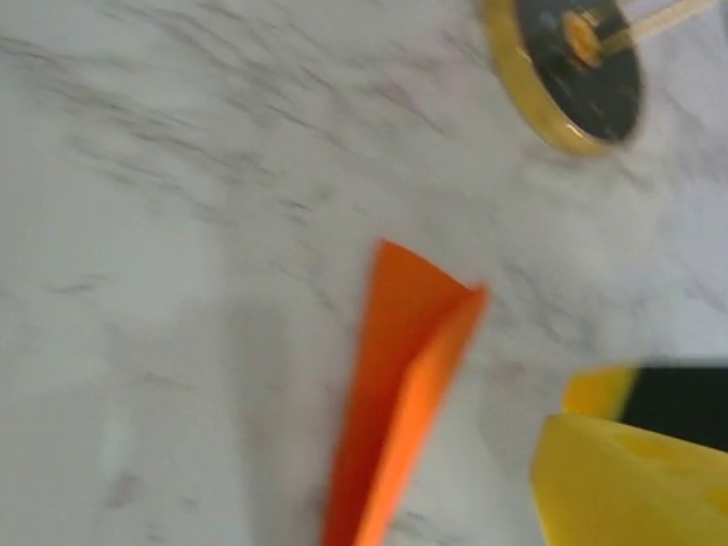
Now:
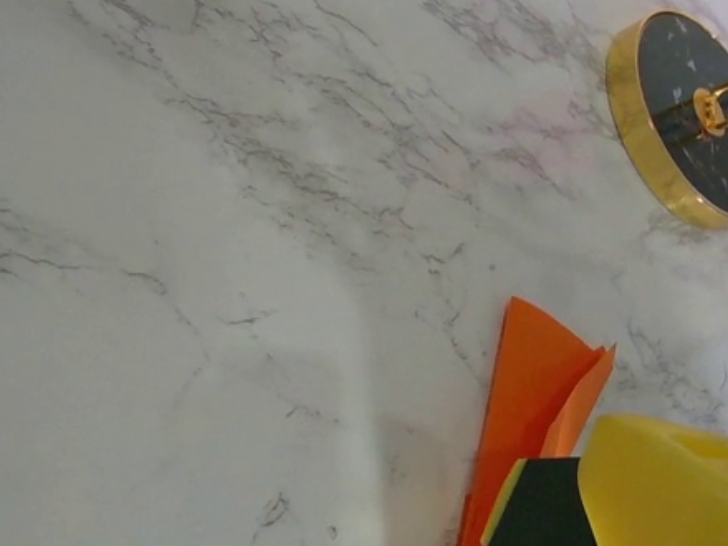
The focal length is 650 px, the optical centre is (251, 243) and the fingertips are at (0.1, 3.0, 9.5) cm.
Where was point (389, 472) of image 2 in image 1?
[249, 435]
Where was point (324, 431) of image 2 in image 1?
[175, 400]
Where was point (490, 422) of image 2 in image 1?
[360, 370]
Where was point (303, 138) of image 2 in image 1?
[142, 80]
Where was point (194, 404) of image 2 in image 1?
[16, 386]
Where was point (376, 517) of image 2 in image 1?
[236, 483]
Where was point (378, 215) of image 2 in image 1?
[231, 162]
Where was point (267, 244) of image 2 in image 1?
[101, 201]
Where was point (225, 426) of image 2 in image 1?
[56, 406]
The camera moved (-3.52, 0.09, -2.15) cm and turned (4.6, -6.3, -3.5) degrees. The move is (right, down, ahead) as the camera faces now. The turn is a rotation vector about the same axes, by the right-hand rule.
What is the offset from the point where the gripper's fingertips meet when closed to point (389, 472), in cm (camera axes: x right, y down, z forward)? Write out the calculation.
Match in image 1: (249, 435)
Lens distortion: small
With the camera's turn undone = (249, 435) rotated by (-4.6, 6.3, 3.5) degrees = (308, 496)
Shift in x = 308 - 389 = -81 px
Pixels from centre = 308 - 251 = 57 px
Depth = (focal length * move right - pixels from centre * move ahead) / shift = (650 * (-3.52) - 57 * (-2.15)) / (-81) = (-2288 - (-122.55)) / (-81) = -2165.45 / (-81) = 26.7 cm
Right of the camera = (x - centre x) * depth / focal length = (389 - 251) * 26.7 / 650 = 5.7 cm
Down from the camera = (y - centre y) * depth / focal length = (472 - 243) * 26.7 / 650 = 9.4 cm
From the fingertips = (right, down, depth) - fingertips = (5.7, 9.4, 26.7) - (0.1, 3.0, 9.5) = (5.6, 6.4, 17.2) cm
Between the fingers? no
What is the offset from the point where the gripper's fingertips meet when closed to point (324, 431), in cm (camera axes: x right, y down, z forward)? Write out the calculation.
Match in image 1: (175, 400)
Lens distortion: small
With the camera's turn undone = (175, 400) rotated by (-4.6, 6.3, 3.5) degrees = (235, 452)
Shift in x = 235 - 324 = -89 px
Pixels from centre = 235 - 251 = -16 px
Depth = (focal length * move right - pixels from centre * move ahead) / shift = (650 * (-3.52) - (-16) * (-2.15)) / (-89) = (-2288 - 34.4) / (-89) = -2322.4 / (-89) = 26.1 cm
Right of the camera = (x - centre x) * depth / focal length = (324 - 251) * 26.1 / 650 = 2.9 cm
Down from the camera = (y - centre y) * depth / focal length = (431 - 243) * 26.1 / 650 = 7.5 cm
From the fingertips = (right, down, depth) - fingertips = (2.9, 7.5, 26.1) - (0.1, 3.0, 9.5) = (2.8, 4.5, 16.6) cm
Between the fingers? no
